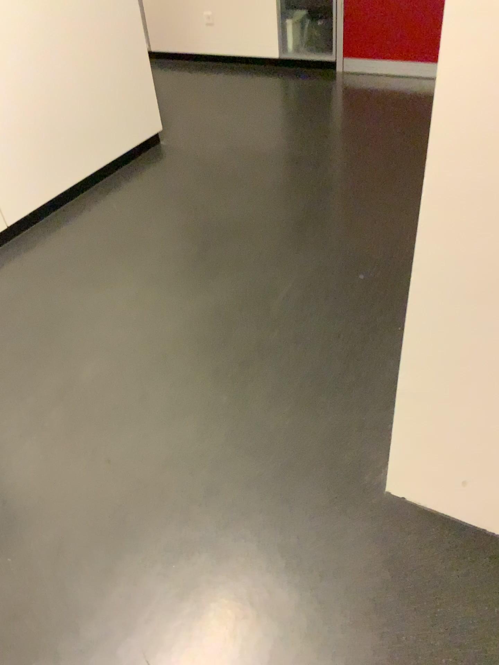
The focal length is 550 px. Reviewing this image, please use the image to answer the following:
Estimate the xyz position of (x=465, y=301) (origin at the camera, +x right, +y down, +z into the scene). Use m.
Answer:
(0.39, -0.04, 1.00)

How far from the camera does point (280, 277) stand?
2279 mm

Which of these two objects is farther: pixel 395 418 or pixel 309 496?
pixel 309 496

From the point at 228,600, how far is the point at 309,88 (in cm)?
370

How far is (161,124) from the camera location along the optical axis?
146 inches

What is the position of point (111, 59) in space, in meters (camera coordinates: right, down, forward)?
(-0.72, -1.40, 2.92)

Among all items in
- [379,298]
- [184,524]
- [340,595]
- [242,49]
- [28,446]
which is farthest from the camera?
[242,49]

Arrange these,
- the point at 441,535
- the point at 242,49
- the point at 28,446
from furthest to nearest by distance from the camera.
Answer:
the point at 242,49
the point at 28,446
the point at 441,535

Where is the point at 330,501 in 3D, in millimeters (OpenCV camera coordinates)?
(217, 467, 1470)

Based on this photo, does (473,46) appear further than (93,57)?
No

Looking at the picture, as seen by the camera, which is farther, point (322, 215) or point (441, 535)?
point (322, 215)

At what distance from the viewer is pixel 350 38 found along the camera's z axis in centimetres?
403

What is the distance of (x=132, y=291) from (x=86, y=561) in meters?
1.17

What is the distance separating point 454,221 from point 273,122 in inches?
116

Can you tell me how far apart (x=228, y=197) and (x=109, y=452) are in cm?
161

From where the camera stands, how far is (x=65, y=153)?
282cm

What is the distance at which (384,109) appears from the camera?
3.63m

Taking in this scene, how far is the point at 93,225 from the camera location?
9.04ft

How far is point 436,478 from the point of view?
135cm

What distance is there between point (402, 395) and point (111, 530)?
84 centimetres

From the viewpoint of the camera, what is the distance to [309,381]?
181 cm

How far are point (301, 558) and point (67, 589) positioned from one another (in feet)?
1.89

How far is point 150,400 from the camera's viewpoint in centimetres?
181
